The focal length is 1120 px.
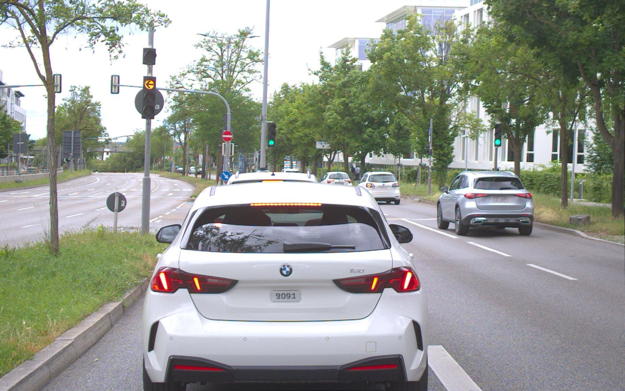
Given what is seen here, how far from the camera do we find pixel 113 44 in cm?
1523

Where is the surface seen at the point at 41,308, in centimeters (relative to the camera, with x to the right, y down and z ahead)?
(-257, 110, 1066)

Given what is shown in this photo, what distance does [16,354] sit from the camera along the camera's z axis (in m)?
8.22

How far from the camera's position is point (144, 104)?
22630mm

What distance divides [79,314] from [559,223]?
76.0ft

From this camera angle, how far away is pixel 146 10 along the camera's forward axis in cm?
1567

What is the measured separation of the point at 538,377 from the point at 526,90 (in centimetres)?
3072

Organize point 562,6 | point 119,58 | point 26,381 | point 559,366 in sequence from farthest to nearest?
point 562,6 > point 119,58 > point 559,366 > point 26,381

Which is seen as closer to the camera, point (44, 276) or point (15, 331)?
point (15, 331)

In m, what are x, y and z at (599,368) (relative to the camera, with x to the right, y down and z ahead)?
(2.35, 1.43, 9.08)

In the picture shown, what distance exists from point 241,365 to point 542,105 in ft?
118

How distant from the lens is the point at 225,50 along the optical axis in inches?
3098

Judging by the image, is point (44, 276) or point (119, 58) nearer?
point (44, 276)

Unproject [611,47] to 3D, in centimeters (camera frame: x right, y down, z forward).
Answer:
(852, -404, 3155)

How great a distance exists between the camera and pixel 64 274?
13.9m

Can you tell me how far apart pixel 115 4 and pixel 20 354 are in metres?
8.40

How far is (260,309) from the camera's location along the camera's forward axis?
259 inches

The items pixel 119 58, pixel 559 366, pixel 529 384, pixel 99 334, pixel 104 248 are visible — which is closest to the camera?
pixel 529 384

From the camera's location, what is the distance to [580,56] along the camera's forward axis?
1267 inches

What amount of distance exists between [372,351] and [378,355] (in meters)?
0.05

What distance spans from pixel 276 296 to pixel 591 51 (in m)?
27.4

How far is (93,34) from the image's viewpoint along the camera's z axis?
1515 cm
